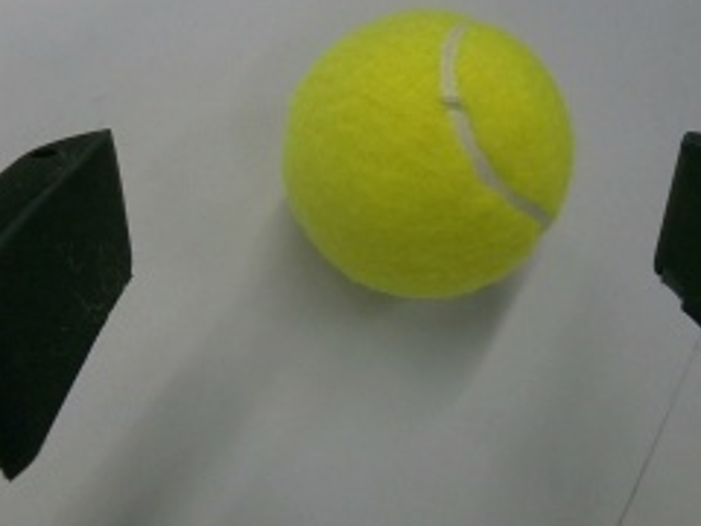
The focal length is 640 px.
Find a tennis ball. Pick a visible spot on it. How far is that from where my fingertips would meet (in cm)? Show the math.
Where the fingertips would meet: pixel (381, 192), depth: about 10.8 cm
Tennis ball: pixel (430, 156), depth: about 12.0 cm
Forward = object depth - fingertip depth = 12.0 - 10.8 = 1.2 cm
Right of the fingertips: about 1.0 cm
Down from the fingertips: about -0.7 cm
Distance = sqrt(forward^2 + right^2 + down^2) = sqrt(1.2^2 + 1.0^2 + (-0.7)^2) = 1.7 cm
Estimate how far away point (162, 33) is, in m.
0.192
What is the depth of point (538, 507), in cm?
15.1
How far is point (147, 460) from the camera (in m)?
0.138
